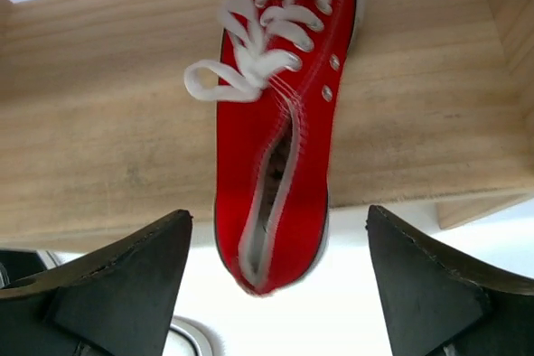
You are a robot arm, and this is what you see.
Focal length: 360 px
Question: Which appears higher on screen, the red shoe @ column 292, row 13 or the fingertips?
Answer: the red shoe @ column 292, row 13

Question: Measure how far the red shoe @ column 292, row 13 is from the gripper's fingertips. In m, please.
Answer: 0.105

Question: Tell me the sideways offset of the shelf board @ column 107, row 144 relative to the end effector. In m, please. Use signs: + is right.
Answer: -0.122

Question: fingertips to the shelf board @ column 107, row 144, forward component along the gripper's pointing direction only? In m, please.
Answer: 0.091

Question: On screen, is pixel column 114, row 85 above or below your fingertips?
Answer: above

